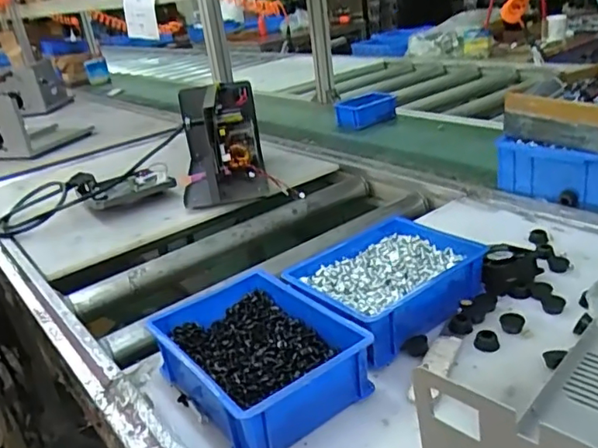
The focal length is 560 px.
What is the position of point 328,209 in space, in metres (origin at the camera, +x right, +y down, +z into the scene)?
(0.057, -0.028, 1.083)

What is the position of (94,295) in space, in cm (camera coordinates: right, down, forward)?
(-30.0, 10.5, 82.0)

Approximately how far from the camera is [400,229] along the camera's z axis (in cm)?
73.1

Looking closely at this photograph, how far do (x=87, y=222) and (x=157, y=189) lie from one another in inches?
5.85

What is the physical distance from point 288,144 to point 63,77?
1553 mm

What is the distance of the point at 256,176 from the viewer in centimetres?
108.0

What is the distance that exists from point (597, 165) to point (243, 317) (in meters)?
0.550

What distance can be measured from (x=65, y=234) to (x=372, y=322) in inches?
26.73

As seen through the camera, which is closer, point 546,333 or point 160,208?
point 546,333

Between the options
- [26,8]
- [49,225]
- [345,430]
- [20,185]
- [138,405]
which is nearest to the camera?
[345,430]

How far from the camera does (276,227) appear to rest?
3.367ft

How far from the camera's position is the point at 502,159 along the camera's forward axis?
900 millimetres

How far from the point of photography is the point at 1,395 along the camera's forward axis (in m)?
1.149

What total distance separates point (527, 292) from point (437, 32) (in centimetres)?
216.9

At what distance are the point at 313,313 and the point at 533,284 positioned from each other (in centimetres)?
26.5

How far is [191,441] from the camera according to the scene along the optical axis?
0.508 m

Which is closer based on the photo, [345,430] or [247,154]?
[345,430]

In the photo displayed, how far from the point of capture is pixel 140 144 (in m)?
1.567

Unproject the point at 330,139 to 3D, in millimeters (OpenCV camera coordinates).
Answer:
(78, -207, 1367)

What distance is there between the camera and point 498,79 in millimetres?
1888

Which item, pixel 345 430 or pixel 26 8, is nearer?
pixel 345 430

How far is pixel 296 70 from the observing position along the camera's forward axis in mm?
2624

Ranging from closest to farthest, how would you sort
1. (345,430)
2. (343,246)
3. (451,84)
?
(345,430) → (343,246) → (451,84)
